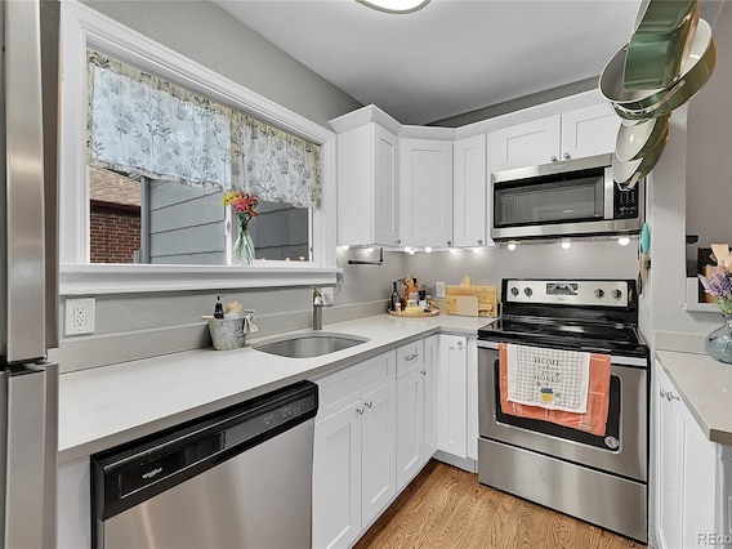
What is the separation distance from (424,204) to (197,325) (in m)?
1.78

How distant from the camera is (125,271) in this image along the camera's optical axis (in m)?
1.44

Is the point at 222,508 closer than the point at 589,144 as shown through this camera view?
Yes

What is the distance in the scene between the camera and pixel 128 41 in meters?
1.46

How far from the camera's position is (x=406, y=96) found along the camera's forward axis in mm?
2782

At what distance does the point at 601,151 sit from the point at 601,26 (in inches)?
26.0

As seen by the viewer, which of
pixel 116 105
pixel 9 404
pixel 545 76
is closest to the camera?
pixel 9 404

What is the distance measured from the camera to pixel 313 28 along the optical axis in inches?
79.1

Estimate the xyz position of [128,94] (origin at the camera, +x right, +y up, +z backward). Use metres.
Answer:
(-0.98, 0.74, -1.51)

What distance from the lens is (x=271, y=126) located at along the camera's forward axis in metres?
2.16

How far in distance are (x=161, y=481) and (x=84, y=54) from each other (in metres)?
1.49

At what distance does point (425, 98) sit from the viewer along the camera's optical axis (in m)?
2.81

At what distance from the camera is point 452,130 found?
271 cm

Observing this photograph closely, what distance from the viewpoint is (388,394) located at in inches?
73.5

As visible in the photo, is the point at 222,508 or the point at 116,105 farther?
the point at 116,105

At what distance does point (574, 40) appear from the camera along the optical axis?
2.12 metres

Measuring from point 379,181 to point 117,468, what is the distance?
2.07 meters

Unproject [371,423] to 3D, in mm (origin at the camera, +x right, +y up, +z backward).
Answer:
(27, -706, -1736)

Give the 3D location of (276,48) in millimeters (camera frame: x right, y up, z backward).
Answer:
(-529, 1333, -2160)

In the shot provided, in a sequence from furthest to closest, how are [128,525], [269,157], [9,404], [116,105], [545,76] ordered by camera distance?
[545,76], [269,157], [116,105], [128,525], [9,404]

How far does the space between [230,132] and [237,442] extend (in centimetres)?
153

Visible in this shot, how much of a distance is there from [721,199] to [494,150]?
4.15 ft

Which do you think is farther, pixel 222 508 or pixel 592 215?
pixel 592 215
